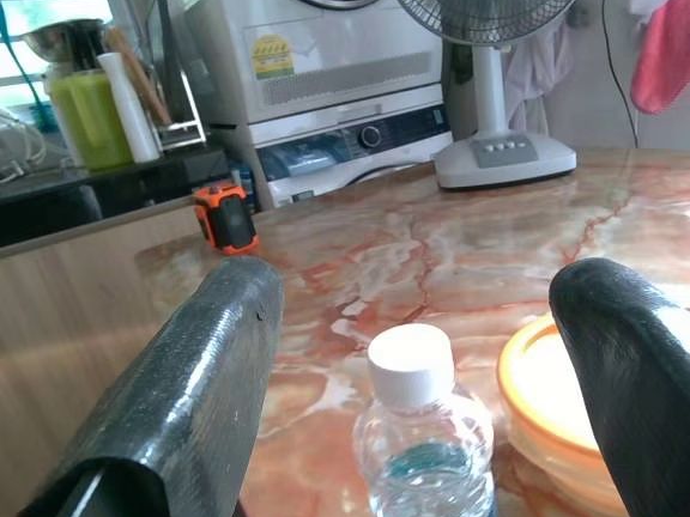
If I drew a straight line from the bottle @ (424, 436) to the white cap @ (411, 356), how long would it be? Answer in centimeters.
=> 2.9 cm
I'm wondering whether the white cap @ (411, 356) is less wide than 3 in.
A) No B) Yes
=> B) Yes
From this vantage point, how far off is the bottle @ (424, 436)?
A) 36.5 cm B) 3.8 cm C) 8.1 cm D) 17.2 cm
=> D) 17.2 cm
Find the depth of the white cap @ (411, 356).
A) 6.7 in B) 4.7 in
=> A) 6.7 in
